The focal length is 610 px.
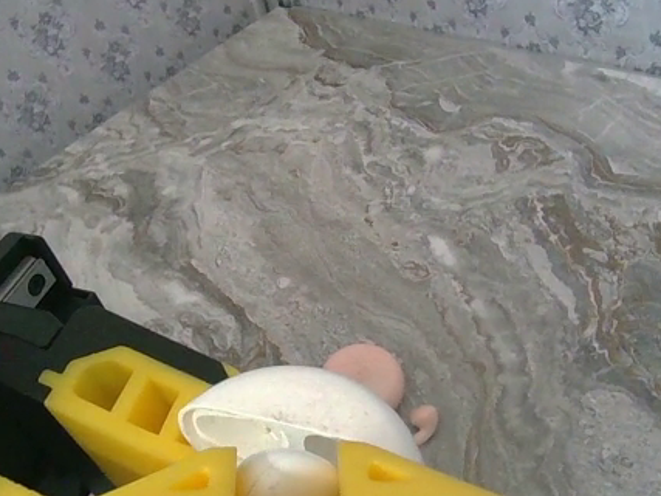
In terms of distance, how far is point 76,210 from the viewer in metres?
0.559

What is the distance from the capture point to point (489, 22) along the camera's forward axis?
2.079 ft

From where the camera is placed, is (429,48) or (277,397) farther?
(429,48)

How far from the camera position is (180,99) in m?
0.668

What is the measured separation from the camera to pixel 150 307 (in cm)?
44.9

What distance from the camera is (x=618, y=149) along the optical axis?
0.469 m

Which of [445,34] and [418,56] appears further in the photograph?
[445,34]

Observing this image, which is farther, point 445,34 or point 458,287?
point 445,34

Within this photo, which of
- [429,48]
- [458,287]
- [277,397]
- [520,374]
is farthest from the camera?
[429,48]

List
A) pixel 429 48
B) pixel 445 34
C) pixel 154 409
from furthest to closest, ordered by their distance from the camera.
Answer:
pixel 445 34
pixel 429 48
pixel 154 409

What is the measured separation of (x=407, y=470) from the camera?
82 millimetres

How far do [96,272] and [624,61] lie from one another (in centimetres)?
50.1

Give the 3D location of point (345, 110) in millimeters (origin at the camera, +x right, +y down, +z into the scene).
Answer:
(14, -131, 582)

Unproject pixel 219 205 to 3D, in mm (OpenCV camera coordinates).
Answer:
(-97, -37, 520)

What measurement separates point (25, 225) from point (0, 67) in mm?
191

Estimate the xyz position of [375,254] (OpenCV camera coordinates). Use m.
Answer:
(0.032, 0.005, 0.442)

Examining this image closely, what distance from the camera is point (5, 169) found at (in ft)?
2.165

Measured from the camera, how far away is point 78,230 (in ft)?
1.758

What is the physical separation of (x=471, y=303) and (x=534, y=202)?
4.04 inches

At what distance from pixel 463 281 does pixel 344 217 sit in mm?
113

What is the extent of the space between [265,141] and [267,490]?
0.510 metres

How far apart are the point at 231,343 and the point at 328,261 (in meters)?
0.094

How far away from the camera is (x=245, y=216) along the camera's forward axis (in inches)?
19.78
